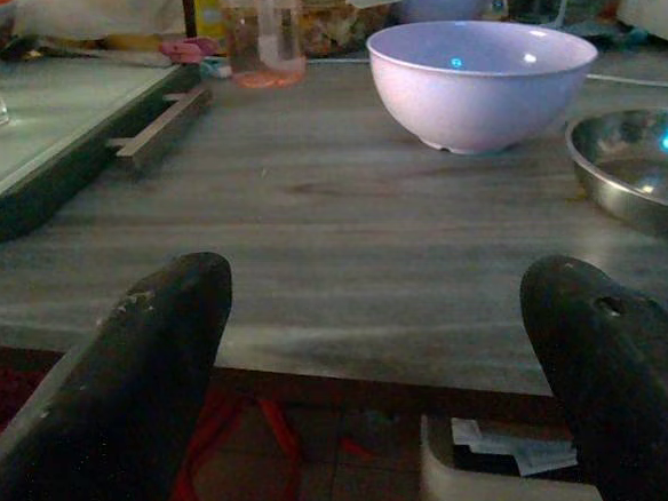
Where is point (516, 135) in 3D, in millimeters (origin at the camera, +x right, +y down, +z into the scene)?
(107, -67, 268)

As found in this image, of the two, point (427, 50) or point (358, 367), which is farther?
point (427, 50)

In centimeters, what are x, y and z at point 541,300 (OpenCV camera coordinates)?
(4.1, 1.0, 9.0)

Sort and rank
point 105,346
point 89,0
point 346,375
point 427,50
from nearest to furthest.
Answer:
point 105,346 < point 346,375 < point 427,50 < point 89,0

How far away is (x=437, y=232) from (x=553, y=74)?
0.110m

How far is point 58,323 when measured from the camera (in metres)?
0.189

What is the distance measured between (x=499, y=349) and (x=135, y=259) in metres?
0.164

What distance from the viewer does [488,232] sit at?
224 mm

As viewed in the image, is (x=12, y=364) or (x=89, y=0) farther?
(x=89, y=0)

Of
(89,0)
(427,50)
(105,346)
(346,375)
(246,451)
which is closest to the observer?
(105,346)

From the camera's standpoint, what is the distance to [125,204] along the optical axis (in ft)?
0.851

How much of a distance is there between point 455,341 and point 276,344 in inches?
2.62

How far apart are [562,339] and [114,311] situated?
75 millimetres

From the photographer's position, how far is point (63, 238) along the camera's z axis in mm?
235

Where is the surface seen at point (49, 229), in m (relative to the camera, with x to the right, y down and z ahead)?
(-0.146, -0.011, 0.242)

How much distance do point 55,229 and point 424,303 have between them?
0.191 metres

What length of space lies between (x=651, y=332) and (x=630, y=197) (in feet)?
0.569

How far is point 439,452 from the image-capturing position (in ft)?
1.835

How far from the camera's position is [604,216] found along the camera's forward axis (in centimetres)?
22.9

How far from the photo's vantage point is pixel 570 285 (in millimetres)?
82

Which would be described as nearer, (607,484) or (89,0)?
(607,484)

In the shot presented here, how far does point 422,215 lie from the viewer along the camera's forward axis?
23.9cm

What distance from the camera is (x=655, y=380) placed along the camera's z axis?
60 millimetres
